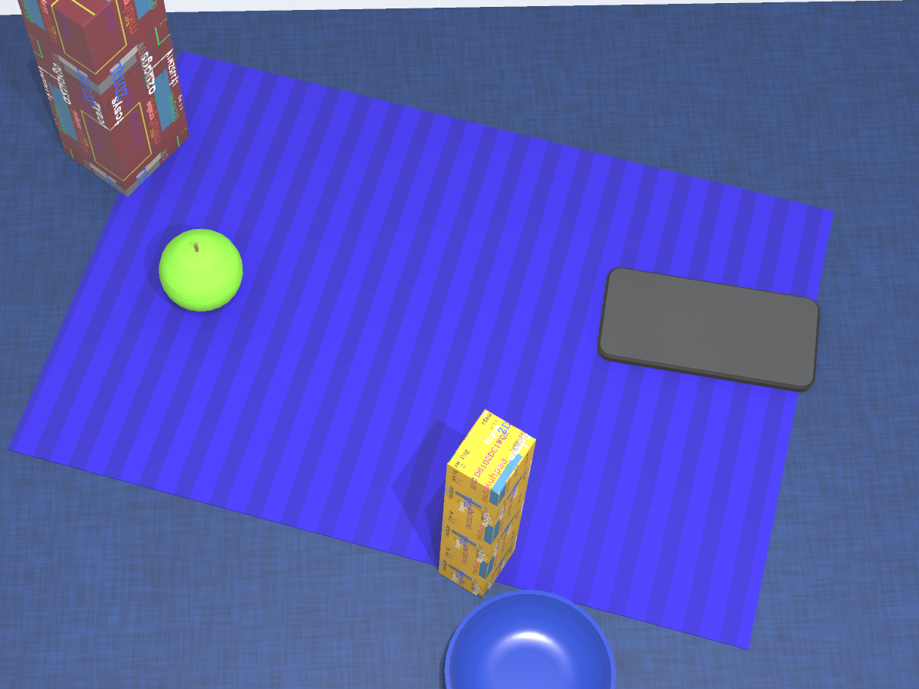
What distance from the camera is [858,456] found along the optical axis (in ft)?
3.912

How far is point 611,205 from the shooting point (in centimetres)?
128.0

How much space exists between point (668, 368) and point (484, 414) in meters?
0.268

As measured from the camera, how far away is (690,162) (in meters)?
1.303

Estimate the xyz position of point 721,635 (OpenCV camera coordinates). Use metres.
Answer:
(0.178, 0.197, 1.127)

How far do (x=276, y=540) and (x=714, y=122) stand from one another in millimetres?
487

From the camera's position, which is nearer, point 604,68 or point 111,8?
point 111,8

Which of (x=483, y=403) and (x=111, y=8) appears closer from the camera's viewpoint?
(x=111, y=8)

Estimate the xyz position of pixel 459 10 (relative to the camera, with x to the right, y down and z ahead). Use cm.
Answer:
(0.0, -27.5, 136.3)

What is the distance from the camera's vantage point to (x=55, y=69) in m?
1.167

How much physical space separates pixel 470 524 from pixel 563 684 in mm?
152

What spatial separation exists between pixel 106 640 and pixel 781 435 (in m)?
0.494

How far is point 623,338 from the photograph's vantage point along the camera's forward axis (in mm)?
1218

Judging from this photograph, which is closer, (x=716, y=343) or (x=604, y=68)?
(x=716, y=343)

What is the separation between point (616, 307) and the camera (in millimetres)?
1230

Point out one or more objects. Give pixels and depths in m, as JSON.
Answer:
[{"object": "phone", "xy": [709, 329], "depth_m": 1.225}]

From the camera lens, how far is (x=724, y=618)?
1.132m

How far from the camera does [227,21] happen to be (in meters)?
1.349
